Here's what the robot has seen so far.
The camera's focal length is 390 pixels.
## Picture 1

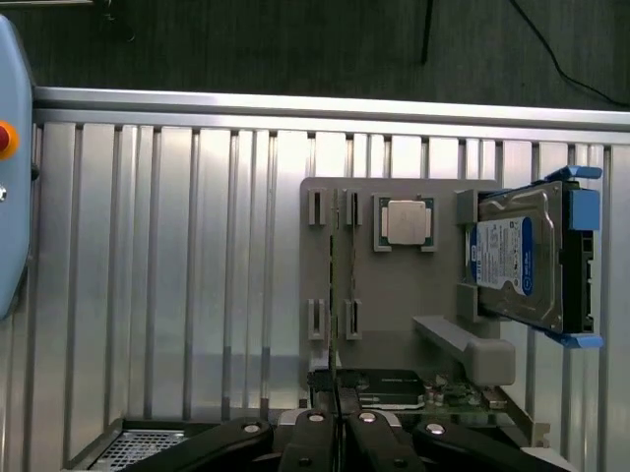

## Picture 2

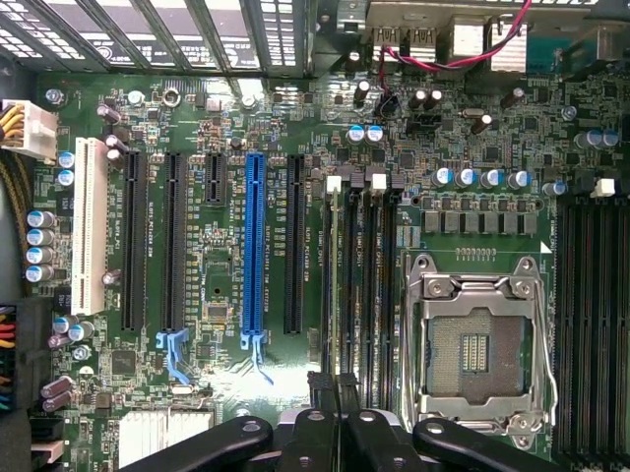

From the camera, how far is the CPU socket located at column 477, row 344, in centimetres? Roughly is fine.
20 cm
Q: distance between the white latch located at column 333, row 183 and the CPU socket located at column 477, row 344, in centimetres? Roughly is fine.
11 cm
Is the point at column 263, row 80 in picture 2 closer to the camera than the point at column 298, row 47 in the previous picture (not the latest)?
Yes
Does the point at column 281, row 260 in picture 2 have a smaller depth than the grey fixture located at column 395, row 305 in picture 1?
Yes
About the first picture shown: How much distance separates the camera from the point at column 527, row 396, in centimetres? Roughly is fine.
41 cm
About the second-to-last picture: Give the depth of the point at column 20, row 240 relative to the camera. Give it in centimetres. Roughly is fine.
36 cm
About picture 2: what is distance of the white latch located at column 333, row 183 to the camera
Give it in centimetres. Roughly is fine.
19 cm
